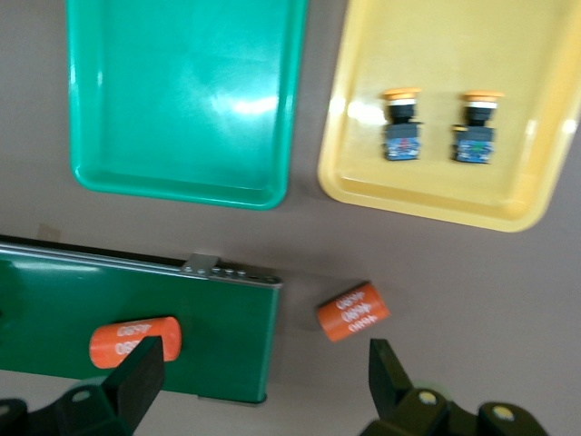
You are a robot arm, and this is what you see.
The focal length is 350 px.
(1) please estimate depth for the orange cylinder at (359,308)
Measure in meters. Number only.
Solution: 0.426
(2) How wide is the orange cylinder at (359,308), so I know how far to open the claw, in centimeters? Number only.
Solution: 4.7
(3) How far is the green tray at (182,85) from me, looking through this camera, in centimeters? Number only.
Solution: 40.7
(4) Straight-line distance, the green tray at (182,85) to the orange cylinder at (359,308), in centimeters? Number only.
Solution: 33.7
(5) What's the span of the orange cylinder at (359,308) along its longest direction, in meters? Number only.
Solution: 0.081
